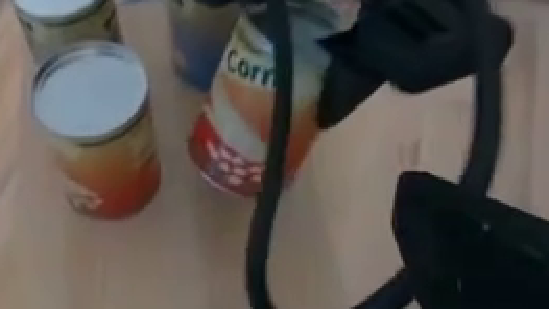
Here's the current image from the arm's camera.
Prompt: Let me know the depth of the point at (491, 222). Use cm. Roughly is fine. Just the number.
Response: 9

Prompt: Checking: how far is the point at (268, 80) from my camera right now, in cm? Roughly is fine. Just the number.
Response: 35

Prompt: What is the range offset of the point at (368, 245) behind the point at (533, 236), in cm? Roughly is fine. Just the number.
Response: 50

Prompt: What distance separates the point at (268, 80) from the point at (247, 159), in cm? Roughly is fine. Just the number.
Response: 5

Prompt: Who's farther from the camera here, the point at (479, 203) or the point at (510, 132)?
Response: point at (510, 132)

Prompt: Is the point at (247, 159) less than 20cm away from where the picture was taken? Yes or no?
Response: No.

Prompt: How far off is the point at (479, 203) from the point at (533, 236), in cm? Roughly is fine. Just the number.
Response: 1

